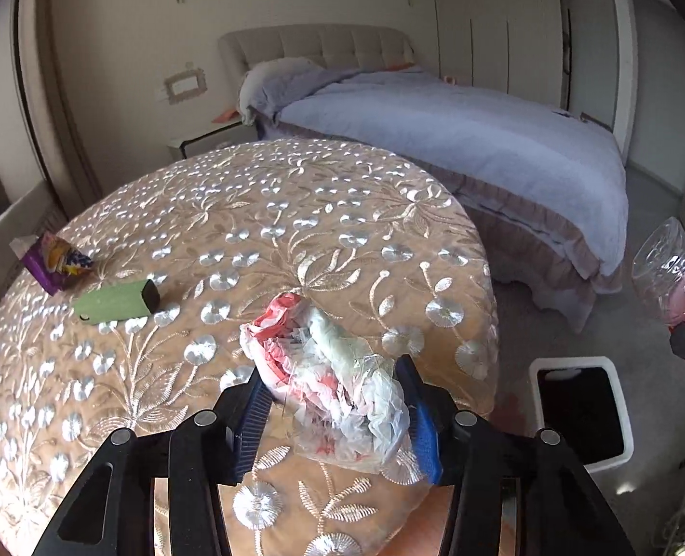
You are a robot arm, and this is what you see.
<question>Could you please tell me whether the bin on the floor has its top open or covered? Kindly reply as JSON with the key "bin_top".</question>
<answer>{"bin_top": "open"}</answer>
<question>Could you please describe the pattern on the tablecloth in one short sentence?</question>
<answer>It has shiny, pale embroidered flowers and leaves on a beige background.</answer>
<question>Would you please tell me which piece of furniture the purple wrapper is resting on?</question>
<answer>The round table</answer>
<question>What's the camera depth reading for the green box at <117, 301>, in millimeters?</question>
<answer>190 mm</answer>
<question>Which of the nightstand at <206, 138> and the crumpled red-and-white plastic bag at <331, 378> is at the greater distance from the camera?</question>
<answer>The nightstand</answer>
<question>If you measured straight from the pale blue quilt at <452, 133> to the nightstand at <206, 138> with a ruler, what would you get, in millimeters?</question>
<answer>1258 mm</answer>
